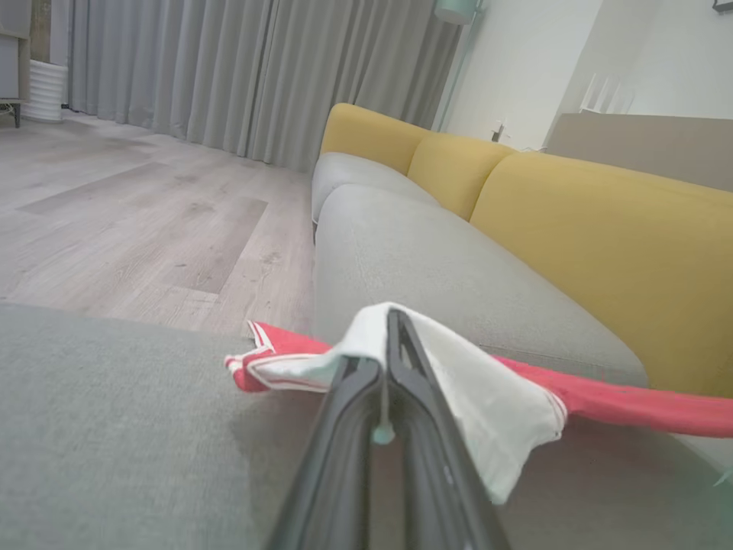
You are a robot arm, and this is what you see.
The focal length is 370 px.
> From where the camera stands, is the spot at pixel 385,153 or the spot at pixel 434,204 closer?
the spot at pixel 434,204
> Give me the difference in range between the spot at pixel 235,151 and the spot at pixel 557,308, the first being farther.
2.75 metres
> How far is it from the spot at pixel 94,179 over to the spot at pixel 434,204?
1.56 metres
> Kindly provide the distance between the spot at pixel 224,208 and the spot at pixel 385,153.
1.28 metres
> What is the distance between the camera and the spot at pixel 94,179?
1.75 metres
> Check which of the spot at pixel 224,208 and the spot at pixel 250,250 is farther from the camera.
the spot at pixel 224,208
> Find the real distance, not the image one, between the spot at pixel 557,308 and the spot at pixel 250,250.
1.15 metres
